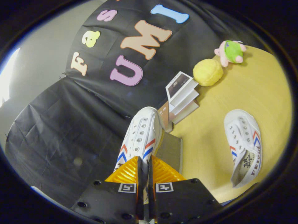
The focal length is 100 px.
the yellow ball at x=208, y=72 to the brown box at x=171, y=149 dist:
0.40 m
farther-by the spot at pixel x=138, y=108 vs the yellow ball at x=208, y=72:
0.89 m
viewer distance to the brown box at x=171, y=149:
0.33 m
